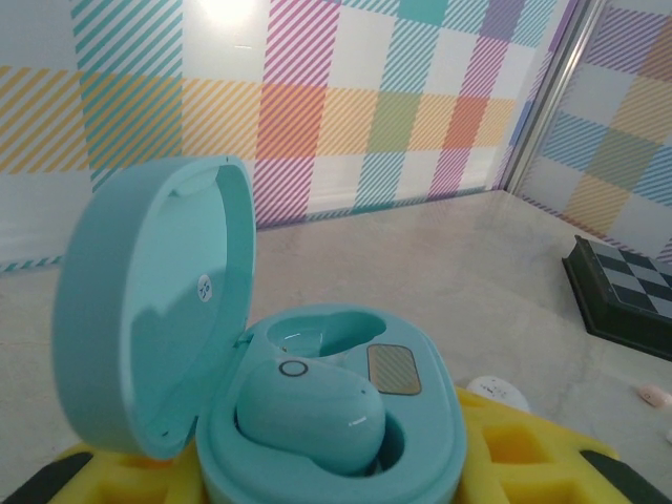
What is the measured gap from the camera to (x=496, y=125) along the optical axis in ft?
2.485

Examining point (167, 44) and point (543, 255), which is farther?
point (543, 255)

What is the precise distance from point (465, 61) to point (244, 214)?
638mm

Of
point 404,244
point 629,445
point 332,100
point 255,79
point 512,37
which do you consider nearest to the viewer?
point 629,445

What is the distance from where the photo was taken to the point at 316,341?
0.092 meters

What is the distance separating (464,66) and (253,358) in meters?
0.663

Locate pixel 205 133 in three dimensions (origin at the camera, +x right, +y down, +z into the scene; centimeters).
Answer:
(-13.2, -12.7, 43.5)

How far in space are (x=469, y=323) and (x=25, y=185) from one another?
0.440 m

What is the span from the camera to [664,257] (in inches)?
27.57

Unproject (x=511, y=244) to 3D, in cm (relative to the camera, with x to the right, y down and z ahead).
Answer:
(27.2, -1.4, 61.5)

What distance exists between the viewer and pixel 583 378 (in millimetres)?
388

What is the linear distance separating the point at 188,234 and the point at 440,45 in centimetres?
59.9

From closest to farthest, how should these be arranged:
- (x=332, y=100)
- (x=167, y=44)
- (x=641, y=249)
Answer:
1. (x=167, y=44)
2. (x=332, y=100)
3. (x=641, y=249)

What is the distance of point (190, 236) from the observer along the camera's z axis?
8.0 centimetres

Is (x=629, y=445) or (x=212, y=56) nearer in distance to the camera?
(x=629, y=445)

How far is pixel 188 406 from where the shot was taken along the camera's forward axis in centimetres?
7.1

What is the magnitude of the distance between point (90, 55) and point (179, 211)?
14.00 inches

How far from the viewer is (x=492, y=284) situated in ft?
1.661

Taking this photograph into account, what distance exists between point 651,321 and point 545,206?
0.458 meters

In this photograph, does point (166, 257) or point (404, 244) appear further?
point (404, 244)

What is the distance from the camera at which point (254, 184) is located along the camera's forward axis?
505mm

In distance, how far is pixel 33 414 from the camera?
10.20 inches

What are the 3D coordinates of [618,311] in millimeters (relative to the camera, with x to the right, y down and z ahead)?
(309, 62, 436)
